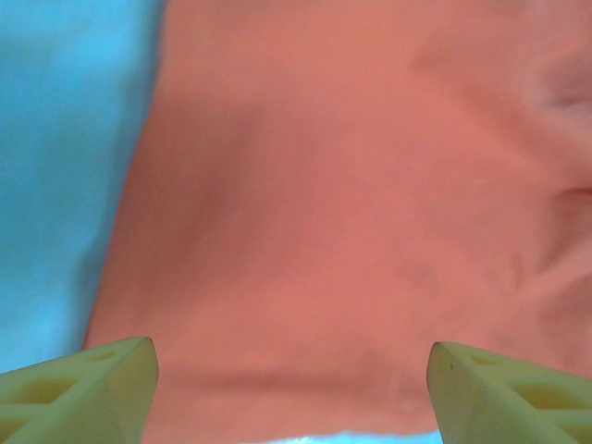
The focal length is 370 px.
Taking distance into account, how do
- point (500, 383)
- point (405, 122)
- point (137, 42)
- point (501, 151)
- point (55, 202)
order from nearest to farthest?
point (500, 383)
point (55, 202)
point (137, 42)
point (405, 122)
point (501, 151)

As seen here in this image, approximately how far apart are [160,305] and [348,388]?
120 millimetres

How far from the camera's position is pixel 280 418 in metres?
0.188

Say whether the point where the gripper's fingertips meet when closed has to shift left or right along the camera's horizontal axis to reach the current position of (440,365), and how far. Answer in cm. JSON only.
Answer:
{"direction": "right", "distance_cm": 3.6}

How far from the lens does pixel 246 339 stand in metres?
0.183

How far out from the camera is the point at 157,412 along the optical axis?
15.8 cm

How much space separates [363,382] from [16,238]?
0.192 metres

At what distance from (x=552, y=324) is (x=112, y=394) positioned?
40.4cm

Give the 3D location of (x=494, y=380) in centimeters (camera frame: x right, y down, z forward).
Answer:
(4.0, 3.0, 7.0)

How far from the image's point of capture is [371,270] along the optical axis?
233 mm

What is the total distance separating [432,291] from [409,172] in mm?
88

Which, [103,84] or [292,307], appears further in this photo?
[292,307]

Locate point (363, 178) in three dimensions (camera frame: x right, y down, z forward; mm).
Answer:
(48, -30, 239)

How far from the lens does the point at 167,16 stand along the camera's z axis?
182 millimetres

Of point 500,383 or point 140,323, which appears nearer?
point 500,383

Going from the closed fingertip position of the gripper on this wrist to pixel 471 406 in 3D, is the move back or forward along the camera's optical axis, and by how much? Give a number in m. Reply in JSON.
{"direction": "back", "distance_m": 0.020}

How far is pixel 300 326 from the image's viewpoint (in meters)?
0.201

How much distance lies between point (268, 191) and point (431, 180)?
0.466 feet

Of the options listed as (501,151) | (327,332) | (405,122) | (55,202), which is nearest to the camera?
(55,202)

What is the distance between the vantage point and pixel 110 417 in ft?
0.238

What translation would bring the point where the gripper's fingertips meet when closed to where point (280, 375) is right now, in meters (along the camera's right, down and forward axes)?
(-0.006, 0.045, 0.097)

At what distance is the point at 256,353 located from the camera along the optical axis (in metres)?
0.185

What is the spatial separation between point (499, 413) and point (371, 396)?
0.172 metres

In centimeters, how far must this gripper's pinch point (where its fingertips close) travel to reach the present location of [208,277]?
9.3

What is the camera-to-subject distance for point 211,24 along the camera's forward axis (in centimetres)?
19.4

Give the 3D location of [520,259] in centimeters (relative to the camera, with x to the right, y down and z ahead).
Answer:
(21.2, 3.2, 33.1)
